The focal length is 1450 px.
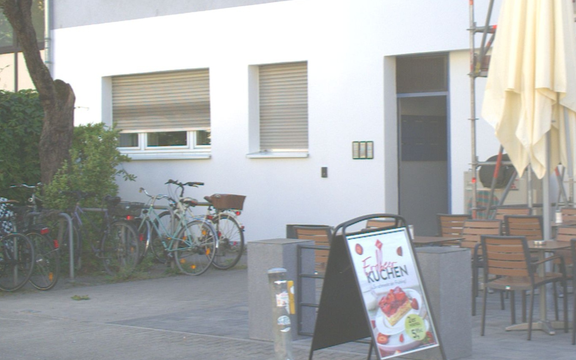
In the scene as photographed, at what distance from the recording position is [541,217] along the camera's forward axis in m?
15.7

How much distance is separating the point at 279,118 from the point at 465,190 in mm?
3606

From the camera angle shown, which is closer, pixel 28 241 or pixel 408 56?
pixel 28 241

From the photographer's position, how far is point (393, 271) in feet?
33.7

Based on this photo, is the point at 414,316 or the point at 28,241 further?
the point at 28,241

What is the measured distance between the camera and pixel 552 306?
1431 centimetres

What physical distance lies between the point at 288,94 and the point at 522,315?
8.98m

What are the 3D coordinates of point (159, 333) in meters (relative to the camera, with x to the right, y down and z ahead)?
(-1.14, 1.35, 12.88)

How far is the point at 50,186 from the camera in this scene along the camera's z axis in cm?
2019

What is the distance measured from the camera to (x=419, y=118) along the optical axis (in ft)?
69.4

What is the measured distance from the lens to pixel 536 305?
47.0 feet

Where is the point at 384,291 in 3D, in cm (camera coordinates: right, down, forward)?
(68, 78, 1017)

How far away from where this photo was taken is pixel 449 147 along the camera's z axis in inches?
854

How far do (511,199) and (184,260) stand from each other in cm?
415

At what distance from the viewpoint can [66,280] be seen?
16.2m

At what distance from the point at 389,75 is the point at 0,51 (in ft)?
31.3

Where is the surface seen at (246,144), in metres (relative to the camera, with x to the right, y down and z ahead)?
(-0.64, -0.55, 22.31)

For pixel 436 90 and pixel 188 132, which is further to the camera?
pixel 188 132

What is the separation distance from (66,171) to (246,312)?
524 centimetres

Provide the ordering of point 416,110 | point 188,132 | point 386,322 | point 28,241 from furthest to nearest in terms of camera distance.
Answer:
1. point 188,132
2. point 416,110
3. point 28,241
4. point 386,322

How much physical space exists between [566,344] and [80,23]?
49.3ft

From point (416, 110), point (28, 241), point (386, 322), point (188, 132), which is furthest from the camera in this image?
point (188, 132)

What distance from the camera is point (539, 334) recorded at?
12191 millimetres
